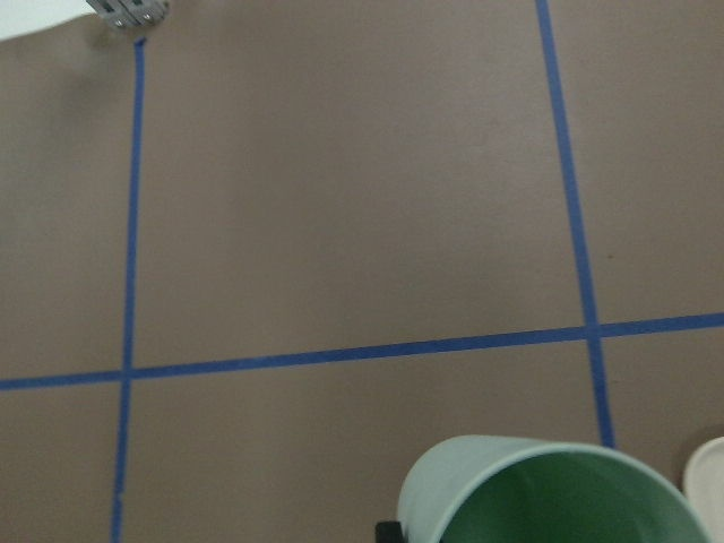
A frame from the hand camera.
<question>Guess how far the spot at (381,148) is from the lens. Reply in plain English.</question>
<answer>Along the camera's viewing axis, the spot at (381,148) is 46.8 cm out.</answer>
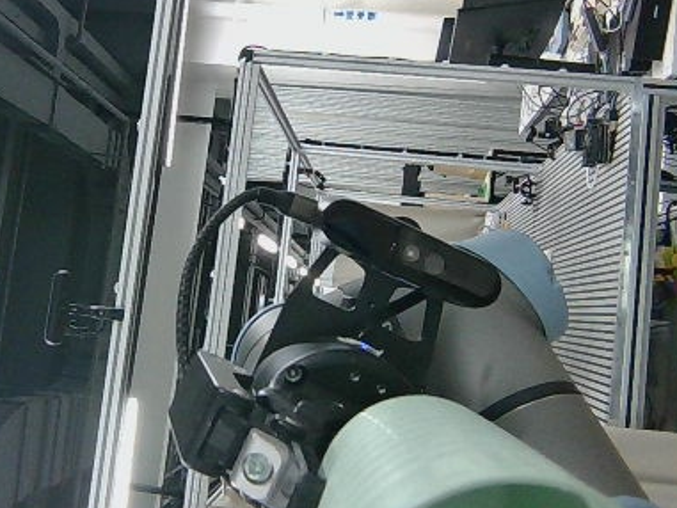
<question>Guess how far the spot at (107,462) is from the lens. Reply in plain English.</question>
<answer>Along the camera's viewing axis, the spot at (107,462) is 137.5 cm out.</answer>
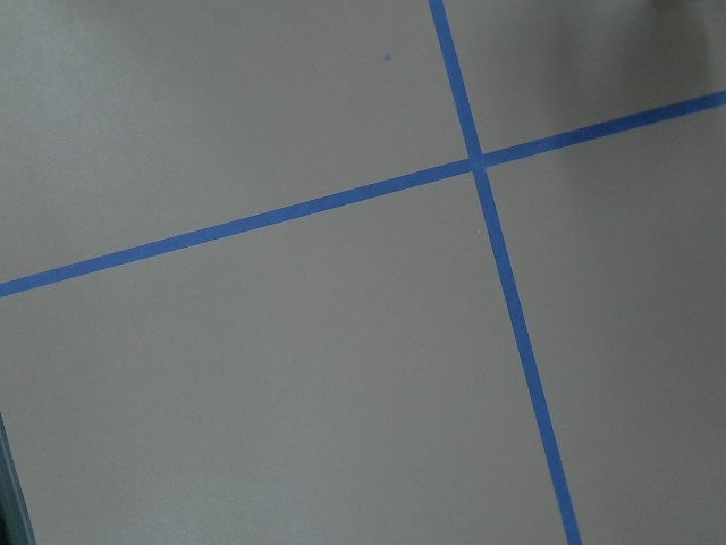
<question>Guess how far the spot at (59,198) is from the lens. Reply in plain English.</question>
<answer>Along the camera's viewing axis, the spot at (59,198) is 40.2 cm out.</answer>
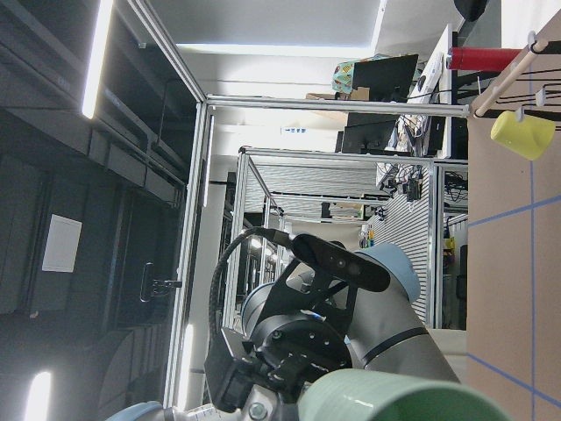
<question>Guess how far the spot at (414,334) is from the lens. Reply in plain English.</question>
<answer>Along the camera's viewing axis, the spot at (414,334) is 37.2 cm out.</answer>
